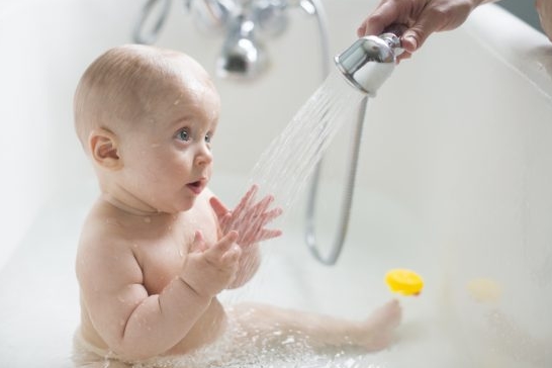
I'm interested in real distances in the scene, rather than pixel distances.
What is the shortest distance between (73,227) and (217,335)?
0.51 meters

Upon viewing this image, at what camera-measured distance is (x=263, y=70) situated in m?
1.60

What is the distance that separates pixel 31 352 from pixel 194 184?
36cm

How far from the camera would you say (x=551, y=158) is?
1.02m

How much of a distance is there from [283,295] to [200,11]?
57 centimetres

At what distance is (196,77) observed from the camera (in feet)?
3.14

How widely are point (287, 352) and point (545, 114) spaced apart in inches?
17.9

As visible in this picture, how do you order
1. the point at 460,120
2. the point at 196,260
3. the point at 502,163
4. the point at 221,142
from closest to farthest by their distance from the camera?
the point at 196,260, the point at 502,163, the point at 460,120, the point at 221,142

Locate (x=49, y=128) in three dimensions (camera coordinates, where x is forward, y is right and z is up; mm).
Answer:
(1507, -402, 98)

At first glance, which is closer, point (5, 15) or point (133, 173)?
point (133, 173)

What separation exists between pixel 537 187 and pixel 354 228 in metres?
0.57

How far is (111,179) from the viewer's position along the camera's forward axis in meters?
0.99

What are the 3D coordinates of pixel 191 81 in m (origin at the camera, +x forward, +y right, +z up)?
(0.94, -0.09, 0.11)

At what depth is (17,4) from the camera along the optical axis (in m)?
1.40

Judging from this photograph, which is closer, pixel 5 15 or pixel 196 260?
pixel 196 260

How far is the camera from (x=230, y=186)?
1.69m

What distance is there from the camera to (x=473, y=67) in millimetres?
1405

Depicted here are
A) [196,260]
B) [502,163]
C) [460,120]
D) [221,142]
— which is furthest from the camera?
[221,142]

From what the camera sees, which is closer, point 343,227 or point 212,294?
point 212,294

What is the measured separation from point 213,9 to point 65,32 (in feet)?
0.90

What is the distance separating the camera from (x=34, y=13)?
147 centimetres

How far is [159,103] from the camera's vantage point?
93 cm

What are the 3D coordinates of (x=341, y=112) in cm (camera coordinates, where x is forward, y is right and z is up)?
(108, 8, 9)
